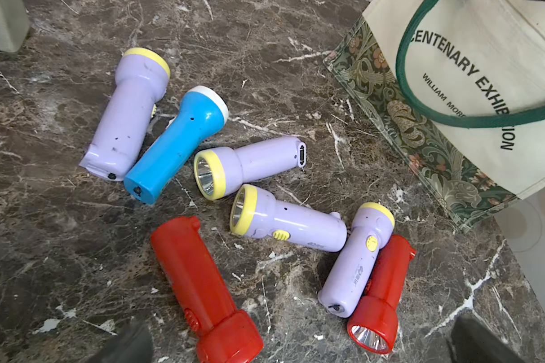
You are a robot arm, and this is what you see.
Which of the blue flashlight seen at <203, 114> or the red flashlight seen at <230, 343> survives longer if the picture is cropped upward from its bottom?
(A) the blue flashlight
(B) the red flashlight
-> A
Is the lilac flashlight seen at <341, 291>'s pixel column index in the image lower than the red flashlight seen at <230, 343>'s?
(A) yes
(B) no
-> B
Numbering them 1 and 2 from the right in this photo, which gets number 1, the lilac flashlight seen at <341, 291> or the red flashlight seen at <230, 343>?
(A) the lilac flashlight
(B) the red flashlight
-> A
